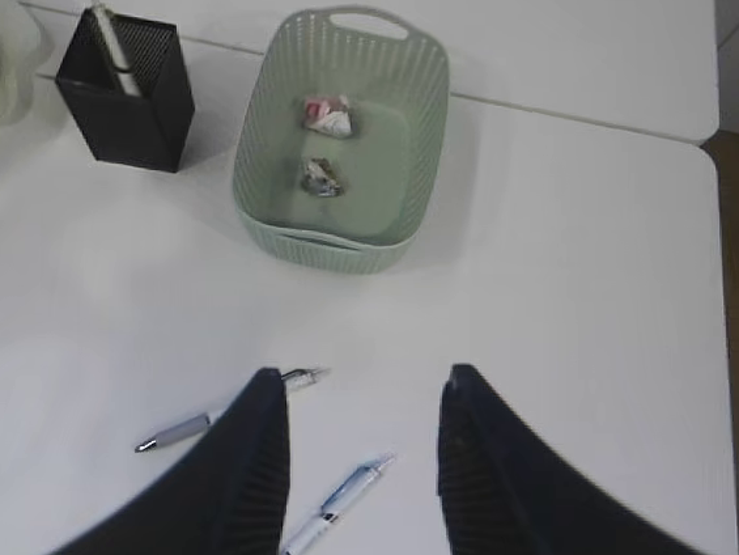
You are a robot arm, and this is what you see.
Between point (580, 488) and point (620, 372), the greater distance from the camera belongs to point (620, 372).
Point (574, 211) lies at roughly 593 millimetres from the camera.
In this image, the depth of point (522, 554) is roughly 70 millimetres.
